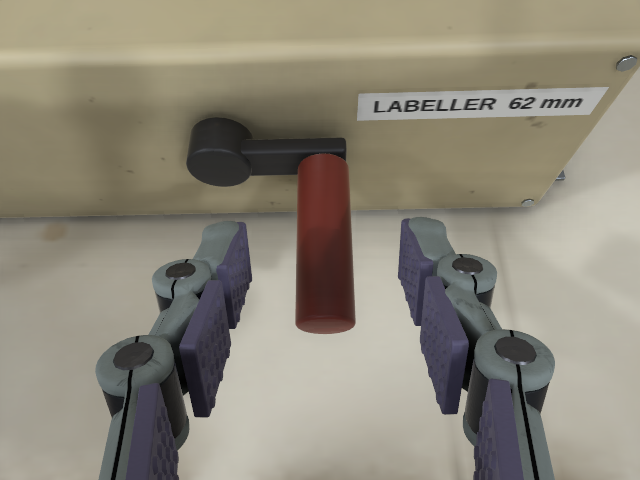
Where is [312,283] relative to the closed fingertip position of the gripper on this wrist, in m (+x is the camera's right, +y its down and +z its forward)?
(-0.004, 0.004, 0.025)

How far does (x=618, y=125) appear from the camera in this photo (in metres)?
0.299

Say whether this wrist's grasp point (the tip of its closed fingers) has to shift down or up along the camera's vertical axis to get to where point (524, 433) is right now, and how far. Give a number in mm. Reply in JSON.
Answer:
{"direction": "down", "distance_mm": 21}

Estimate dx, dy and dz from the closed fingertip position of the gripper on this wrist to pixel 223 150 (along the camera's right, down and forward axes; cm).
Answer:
(-4.1, -4.8, 4.9)

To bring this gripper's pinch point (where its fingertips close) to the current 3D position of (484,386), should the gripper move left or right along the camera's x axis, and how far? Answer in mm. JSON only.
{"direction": "right", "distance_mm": 31}

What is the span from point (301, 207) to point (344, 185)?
0.020 metres

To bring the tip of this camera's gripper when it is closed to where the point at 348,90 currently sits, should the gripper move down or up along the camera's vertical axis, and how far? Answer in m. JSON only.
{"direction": "up", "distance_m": 0.071}

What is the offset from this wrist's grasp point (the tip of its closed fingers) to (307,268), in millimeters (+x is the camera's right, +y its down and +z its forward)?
(-6, -1, 29)

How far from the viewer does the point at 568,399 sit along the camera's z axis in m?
0.225

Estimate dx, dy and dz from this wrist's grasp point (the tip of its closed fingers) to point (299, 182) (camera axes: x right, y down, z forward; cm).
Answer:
(-1.0, -3.5, 5.1)

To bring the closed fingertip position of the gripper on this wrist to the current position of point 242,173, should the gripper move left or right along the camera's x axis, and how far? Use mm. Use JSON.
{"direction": "left", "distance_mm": 35}

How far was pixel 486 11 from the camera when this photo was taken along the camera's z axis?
0.574 ft

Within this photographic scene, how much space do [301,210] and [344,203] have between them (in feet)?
0.056

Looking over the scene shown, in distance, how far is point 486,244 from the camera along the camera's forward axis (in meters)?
0.263

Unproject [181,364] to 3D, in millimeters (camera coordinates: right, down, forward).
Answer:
(-33, 29, 109)

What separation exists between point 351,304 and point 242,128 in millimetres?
90

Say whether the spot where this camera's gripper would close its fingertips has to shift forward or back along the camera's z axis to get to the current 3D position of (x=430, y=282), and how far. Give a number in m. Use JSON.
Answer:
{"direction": "back", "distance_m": 0.023}

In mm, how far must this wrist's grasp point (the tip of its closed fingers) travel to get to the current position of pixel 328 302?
23

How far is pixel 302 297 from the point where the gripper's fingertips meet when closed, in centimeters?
2.8

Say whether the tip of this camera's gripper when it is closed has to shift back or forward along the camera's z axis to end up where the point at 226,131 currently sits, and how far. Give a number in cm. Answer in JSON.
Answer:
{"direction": "forward", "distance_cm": 5.4}
